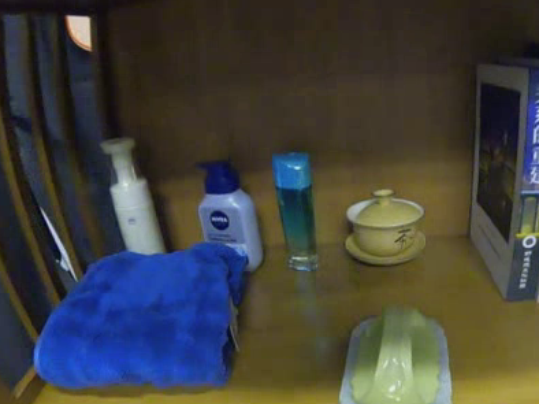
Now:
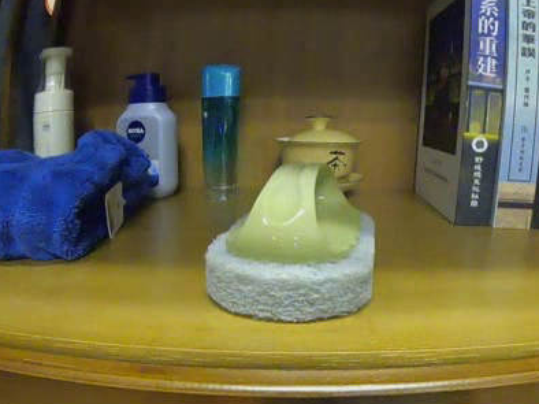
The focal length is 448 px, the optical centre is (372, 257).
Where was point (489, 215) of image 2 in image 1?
[534, 294]
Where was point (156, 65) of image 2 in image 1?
[219, 140]
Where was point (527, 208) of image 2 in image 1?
out of view
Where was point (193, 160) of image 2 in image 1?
[272, 228]
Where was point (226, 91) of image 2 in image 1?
[298, 183]
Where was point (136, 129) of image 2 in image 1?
[219, 218]
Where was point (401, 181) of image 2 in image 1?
[457, 230]
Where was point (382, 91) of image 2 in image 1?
[437, 152]
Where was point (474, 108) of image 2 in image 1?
[525, 213]
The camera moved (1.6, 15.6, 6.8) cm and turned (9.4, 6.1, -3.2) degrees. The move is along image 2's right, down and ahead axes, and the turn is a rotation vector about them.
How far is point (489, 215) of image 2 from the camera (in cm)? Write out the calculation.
Match in image 1: (534, 294)
Lens distortion: too large to triangulate
Depth by eye ≈ 35.7 cm
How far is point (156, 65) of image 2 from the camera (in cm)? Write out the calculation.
Match in image 1: (219, 140)
Lens distortion: too large to triangulate
Depth by eye ≈ 42.0 cm
